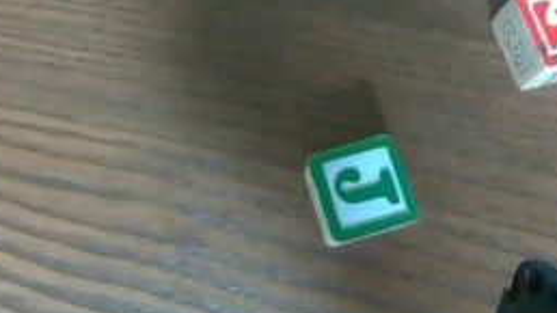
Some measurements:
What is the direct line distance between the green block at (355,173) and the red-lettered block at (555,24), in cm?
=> Looks like 8.7 centimetres.
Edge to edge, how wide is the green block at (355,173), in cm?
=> Something like 3.2 centimetres.
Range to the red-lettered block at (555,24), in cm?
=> Its depth is about 24.1 centimetres.
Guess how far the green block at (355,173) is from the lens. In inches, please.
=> 9.2 inches from the camera.
